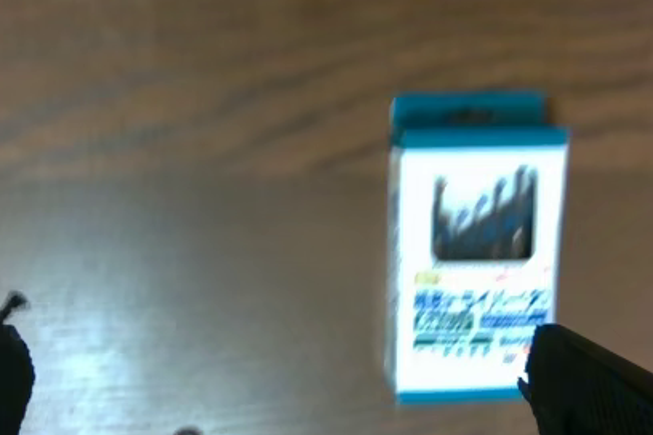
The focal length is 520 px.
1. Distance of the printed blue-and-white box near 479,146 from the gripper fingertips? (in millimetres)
172 millimetres in a straight line.
